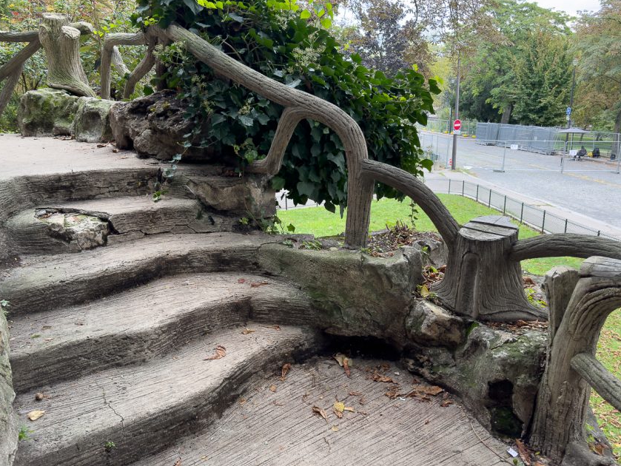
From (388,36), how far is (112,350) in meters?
14.8

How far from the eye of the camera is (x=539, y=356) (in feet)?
7.51

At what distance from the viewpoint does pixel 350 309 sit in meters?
2.87

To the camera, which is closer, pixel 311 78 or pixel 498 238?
pixel 498 238

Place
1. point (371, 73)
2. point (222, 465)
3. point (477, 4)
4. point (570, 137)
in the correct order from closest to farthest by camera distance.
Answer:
point (222, 465) → point (371, 73) → point (477, 4) → point (570, 137)

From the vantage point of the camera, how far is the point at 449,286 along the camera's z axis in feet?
8.96

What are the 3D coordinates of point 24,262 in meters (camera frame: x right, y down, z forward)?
(-1.64, 0.17, 2.74)

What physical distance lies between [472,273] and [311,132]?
1.59 meters

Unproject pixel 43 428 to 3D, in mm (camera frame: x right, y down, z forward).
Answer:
(-1075, 788, 1899)

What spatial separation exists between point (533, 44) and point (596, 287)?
31910mm

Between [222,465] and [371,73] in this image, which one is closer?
[222,465]

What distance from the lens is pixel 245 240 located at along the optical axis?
3.37 m

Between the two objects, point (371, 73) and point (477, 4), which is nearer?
point (371, 73)

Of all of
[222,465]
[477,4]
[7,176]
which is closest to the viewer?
[222,465]

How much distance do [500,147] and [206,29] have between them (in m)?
21.7

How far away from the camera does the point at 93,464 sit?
1.92 meters

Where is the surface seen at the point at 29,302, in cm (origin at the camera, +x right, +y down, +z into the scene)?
(-144, 36, 243)

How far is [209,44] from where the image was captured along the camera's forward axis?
3.49m

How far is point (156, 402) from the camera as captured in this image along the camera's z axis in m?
2.11

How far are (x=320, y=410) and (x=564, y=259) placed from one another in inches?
317

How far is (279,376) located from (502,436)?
1.19 meters

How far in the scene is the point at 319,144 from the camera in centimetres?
365

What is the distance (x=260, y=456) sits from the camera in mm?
2184
